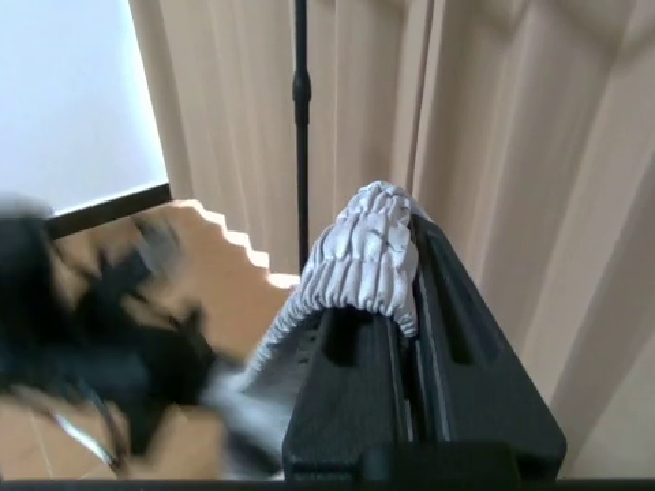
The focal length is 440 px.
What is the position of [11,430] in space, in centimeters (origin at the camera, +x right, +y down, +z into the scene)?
(-77.5, 45.6, 114.1)

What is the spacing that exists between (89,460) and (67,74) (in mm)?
1292

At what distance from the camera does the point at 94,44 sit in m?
1.627

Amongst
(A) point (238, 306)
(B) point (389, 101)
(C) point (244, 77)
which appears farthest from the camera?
(A) point (238, 306)

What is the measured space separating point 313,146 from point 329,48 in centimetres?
22.4

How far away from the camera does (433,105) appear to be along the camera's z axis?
0.764 metres

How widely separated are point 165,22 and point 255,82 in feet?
1.170

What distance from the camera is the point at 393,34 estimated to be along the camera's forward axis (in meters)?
0.718

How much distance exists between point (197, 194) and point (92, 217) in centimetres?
61.1

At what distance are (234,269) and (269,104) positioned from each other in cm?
70.7

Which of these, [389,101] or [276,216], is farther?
[276,216]

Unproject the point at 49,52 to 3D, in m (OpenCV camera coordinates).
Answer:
(-0.936, -0.654, 1.562)

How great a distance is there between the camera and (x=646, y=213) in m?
0.596

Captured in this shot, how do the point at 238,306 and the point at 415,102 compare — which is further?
the point at 238,306

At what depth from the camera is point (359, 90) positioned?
81.1 cm

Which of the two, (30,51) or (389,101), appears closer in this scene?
(389,101)

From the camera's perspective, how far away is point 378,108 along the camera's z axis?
793mm

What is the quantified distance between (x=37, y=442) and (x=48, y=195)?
3.364 feet

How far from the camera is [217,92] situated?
3.905 feet

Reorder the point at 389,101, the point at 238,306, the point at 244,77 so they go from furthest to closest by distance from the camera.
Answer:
the point at 238,306, the point at 244,77, the point at 389,101

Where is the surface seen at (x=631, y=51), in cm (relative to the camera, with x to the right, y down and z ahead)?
(36.7, -23.5, 50.3)

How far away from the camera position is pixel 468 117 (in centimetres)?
70.5

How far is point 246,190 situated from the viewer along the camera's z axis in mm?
1314
